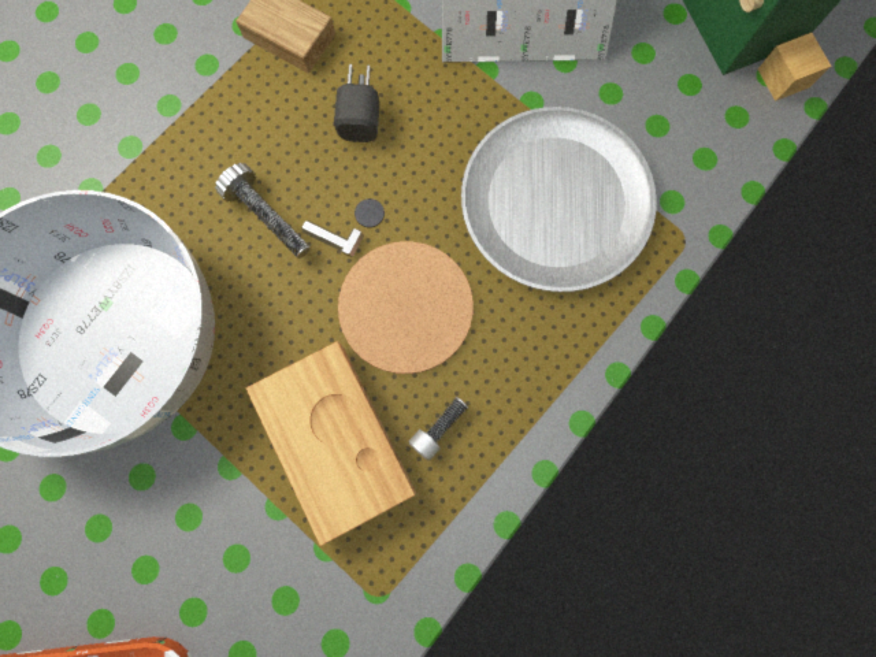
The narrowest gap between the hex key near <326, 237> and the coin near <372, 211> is 0.6 cm.
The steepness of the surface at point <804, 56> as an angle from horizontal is 0°.
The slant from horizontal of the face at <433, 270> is 0°.
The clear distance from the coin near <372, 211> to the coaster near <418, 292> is 1.6 cm.
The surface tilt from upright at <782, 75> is 0°.
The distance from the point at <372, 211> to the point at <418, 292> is 6.8 cm.
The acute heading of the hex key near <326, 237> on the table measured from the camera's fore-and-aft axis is 63°.
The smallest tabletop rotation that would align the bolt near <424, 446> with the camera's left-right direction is 48°.
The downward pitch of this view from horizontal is 79°.
